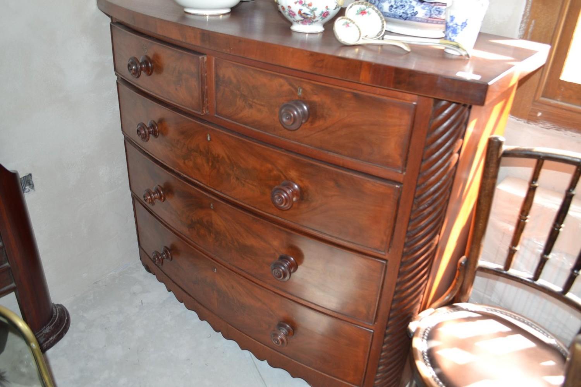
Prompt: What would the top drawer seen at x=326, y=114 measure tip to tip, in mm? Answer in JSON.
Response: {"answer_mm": 454}

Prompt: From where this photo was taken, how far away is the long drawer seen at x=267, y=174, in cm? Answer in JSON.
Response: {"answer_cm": 180.7}

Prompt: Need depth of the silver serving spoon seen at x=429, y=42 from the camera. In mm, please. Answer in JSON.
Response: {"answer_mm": 1686}

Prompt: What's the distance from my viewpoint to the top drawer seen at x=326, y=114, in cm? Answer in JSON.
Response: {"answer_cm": 163.9}

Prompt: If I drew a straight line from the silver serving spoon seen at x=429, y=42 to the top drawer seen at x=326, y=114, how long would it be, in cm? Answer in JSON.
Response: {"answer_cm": 30.2}

